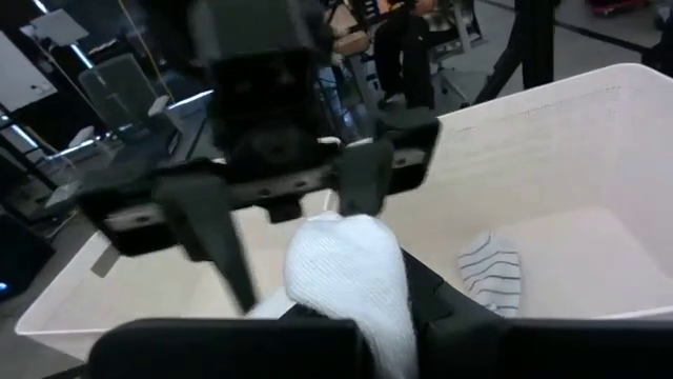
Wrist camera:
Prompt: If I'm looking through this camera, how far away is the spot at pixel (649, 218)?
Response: 41.8 cm

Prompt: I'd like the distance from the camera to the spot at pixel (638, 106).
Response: 39.5 cm

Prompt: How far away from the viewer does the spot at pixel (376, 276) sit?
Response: 7.1 cm

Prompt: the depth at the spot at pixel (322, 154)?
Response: 18.6 cm

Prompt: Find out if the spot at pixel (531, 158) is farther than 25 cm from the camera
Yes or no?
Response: yes

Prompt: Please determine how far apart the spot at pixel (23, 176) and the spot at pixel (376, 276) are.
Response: 498.3 cm

